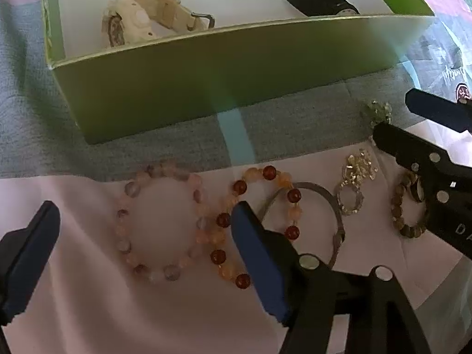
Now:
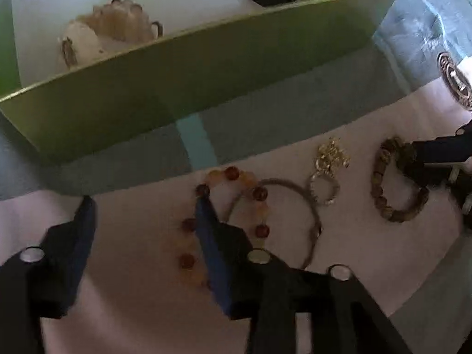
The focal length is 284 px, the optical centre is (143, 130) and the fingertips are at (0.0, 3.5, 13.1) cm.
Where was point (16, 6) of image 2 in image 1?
out of view
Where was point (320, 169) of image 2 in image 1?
[348, 179]
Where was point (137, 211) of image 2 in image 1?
[172, 201]
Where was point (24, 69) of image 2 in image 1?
[68, 40]
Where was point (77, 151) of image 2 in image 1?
[115, 132]
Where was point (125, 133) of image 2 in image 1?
[168, 120]
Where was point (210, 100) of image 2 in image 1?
[250, 97]
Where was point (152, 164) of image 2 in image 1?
[190, 154]
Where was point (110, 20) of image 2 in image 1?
[161, 4]
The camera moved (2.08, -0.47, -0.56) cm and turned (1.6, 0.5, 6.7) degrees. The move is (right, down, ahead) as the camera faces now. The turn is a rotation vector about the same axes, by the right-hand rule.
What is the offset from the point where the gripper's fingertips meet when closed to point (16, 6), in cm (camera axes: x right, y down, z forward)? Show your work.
In image 1: out of view, so can't triangulate
Estimated depth ~ 18.5 cm
Right of the camera ~ -9.6 cm
Down from the camera ~ -9.4 cm
From the fingertips = (right, down, depth) - fingertips = (-9.6, -9.4, 18.5) - (0.0, 3.5, 13.1) = (-9.6, -12.9, 5.4) cm
Between the fingers? no
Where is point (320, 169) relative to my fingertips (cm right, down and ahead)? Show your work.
In image 1: (348, 179)
Lens distortion: too large to triangulate
Estimated depth ~ 14.5 cm
Right of the camera ~ 10.6 cm
Down from the camera ~ 2.3 cm
From the fingertips = (right, down, depth) - fingertips = (10.6, 2.3, 14.5) - (0.0, 3.5, 13.1) = (10.6, -1.2, 1.4) cm
Between the fingers? no
